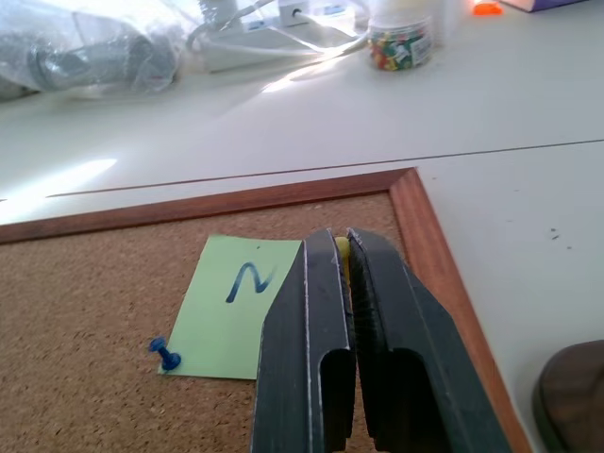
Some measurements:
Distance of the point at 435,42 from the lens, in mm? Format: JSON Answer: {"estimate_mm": 371}
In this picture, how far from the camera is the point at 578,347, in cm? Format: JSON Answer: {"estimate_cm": 12.1}
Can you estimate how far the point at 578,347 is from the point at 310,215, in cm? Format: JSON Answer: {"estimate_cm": 12.5}
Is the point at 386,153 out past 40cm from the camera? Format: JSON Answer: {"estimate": false}
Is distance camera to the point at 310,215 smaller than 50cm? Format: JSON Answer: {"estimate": true}
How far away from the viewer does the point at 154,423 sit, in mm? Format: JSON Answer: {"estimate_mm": 131}
